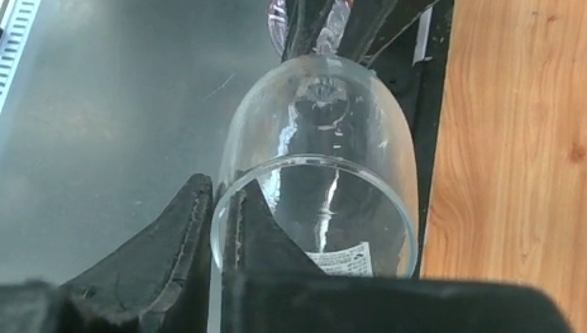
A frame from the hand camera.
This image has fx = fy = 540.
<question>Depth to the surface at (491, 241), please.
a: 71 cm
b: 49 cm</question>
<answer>b</answer>
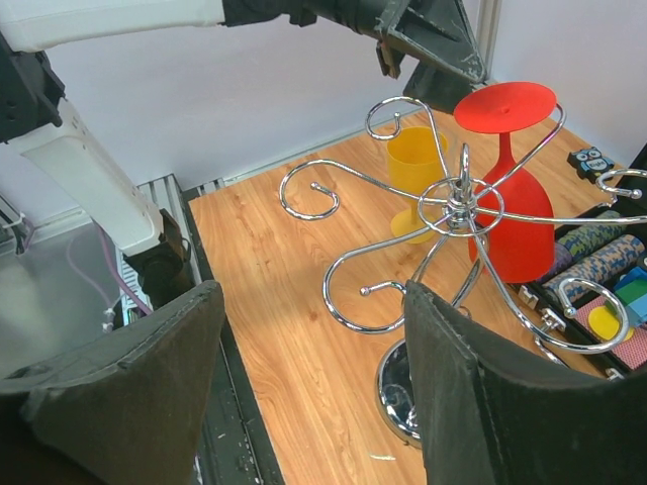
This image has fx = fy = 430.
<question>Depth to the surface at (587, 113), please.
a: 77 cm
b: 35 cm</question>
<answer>a</answer>
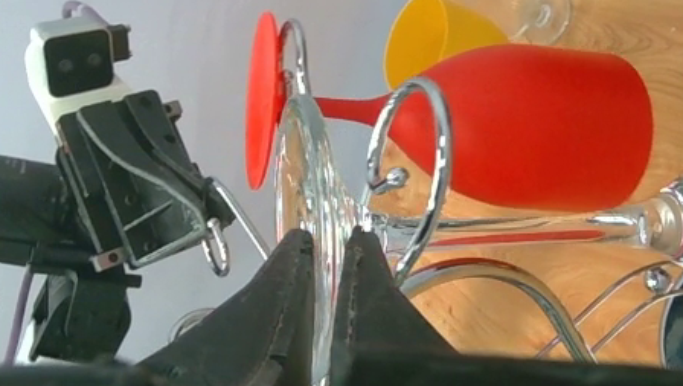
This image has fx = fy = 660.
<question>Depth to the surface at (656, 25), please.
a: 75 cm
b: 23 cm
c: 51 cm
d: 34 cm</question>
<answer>c</answer>
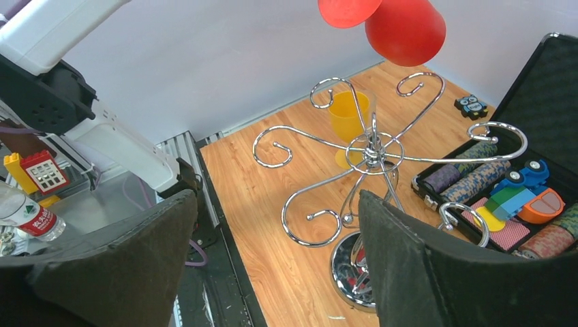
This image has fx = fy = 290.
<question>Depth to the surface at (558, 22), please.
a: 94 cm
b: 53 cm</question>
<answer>b</answer>
